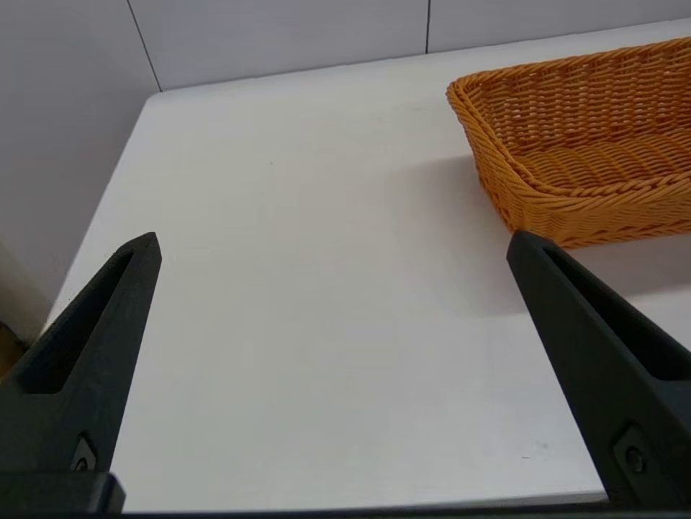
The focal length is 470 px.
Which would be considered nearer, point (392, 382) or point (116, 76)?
point (392, 382)

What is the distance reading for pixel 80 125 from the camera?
64.7cm

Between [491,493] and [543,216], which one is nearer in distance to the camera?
[491,493]

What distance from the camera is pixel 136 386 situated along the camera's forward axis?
323 mm

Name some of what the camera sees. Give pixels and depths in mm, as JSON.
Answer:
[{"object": "orange basket", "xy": [616, 137], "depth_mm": 495}]

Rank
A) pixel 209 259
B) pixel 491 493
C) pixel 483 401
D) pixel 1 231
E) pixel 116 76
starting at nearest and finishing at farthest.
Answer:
pixel 491 493
pixel 483 401
pixel 209 259
pixel 116 76
pixel 1 231

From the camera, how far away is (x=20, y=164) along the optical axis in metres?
0.670

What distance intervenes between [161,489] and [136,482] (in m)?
0.018

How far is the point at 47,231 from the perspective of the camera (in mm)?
760

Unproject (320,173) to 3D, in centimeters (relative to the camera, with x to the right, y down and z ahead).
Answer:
(-2.8, -9.1, 49.6)

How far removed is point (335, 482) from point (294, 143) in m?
0.385

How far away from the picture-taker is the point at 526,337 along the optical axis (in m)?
0.342

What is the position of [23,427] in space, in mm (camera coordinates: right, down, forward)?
(-47, 25, 63)

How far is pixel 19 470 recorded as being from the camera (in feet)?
0.189

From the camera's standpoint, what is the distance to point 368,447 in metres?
0.289

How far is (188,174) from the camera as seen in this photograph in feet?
1.672

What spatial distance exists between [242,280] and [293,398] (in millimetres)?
122

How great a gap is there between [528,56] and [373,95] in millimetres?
231
